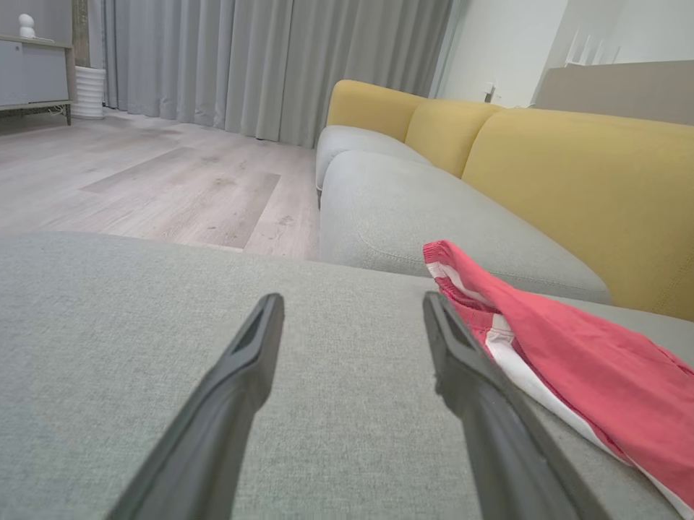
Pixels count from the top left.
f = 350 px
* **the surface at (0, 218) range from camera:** 1090 millimeters
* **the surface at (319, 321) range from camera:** 297 millimeters
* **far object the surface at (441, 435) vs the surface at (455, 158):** The surface at (455, 158)
